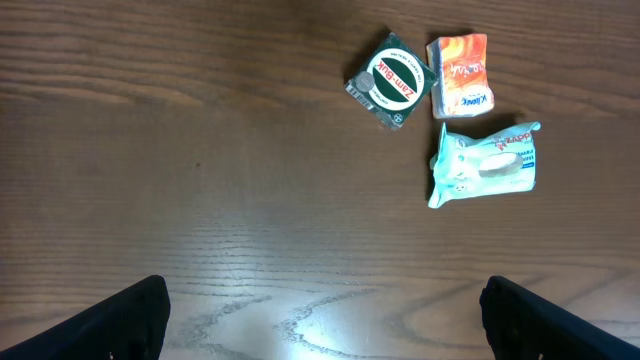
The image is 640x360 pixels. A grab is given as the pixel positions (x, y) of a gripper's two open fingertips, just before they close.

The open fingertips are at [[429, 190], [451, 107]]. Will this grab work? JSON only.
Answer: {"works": false, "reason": "slips"}

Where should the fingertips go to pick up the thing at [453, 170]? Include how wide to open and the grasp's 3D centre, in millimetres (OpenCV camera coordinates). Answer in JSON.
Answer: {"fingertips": [[476, 124], [478, 204]], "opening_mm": 81, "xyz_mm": [157, -16, 329]}

